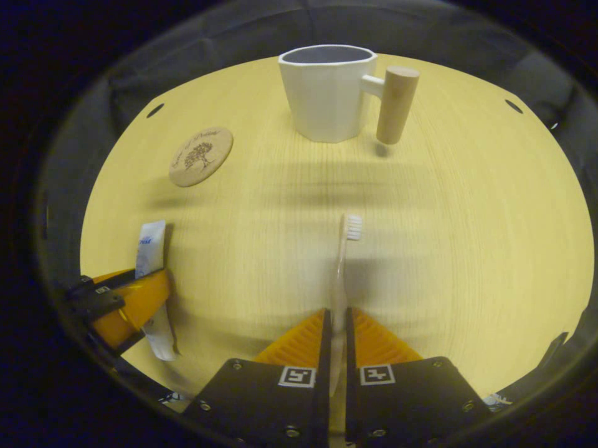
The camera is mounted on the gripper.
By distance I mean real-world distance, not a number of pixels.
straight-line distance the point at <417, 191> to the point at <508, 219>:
12 cm
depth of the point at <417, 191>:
16 cm
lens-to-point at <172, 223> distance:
19 cm
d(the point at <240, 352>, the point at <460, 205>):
26 cm
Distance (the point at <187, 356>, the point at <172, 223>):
17 cm
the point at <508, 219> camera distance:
13 cm
